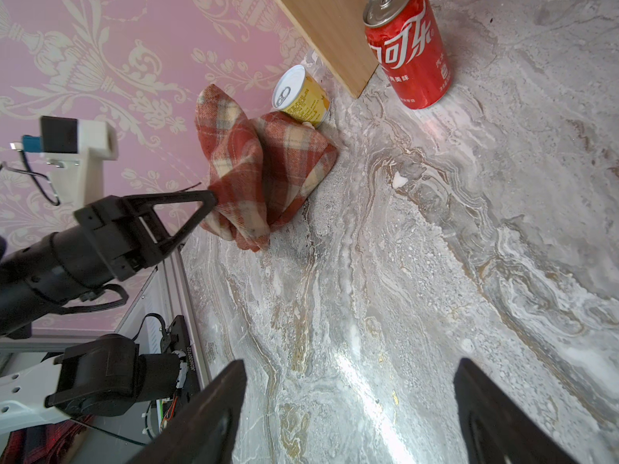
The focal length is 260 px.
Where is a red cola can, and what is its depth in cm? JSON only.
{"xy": [404, 40], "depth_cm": 24.8}
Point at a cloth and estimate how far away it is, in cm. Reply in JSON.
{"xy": [271, 158], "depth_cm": 39.8}
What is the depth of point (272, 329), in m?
0.366
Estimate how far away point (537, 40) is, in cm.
27.6
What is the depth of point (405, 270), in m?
0.282
